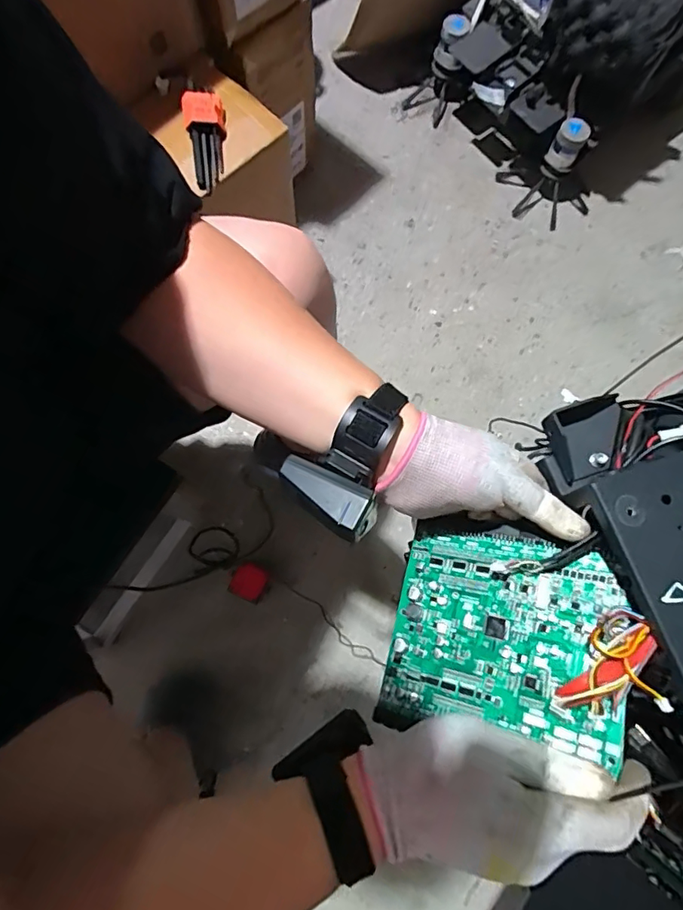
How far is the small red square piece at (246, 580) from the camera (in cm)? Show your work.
Endpoints: (232, 573), (266, 590)
Actual size: about 6.1 cm
Apparent size = sqrt((266 - 232)^2 + (590 - 573)^2) = 38 px
Focal length: about 500 px
Distance from the camera = focal length * actual size / apparent size = 500 * 6.1 / 38 = 80.3 cm
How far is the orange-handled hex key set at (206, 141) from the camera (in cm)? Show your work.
Endpoints: (188, 88), (211, 193)
Actual size: about 14.5 cm
Apparent size = sqrt((211 - 188)^2 + (193 - 88)^2) = 107 px
Distance from the camera = focal length * actual size / apparent size = 500 * 14.5 / 107 = 67.8 cm
